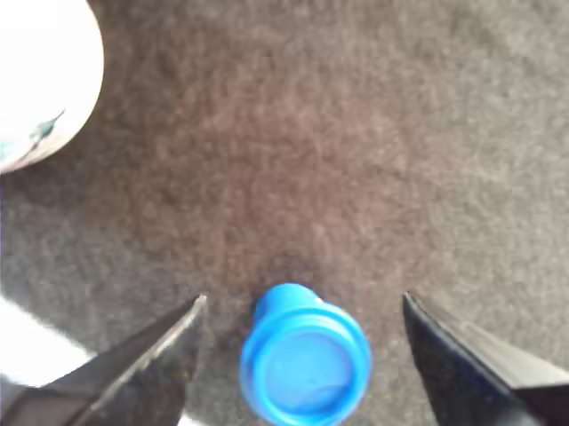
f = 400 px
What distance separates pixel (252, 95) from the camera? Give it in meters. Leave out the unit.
0.133
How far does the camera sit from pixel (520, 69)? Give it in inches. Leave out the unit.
5.7
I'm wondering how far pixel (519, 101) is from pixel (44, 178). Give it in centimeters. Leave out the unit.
16.6
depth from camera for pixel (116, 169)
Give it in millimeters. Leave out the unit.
131
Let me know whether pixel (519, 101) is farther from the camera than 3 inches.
Yes
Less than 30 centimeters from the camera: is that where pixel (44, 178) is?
Yes
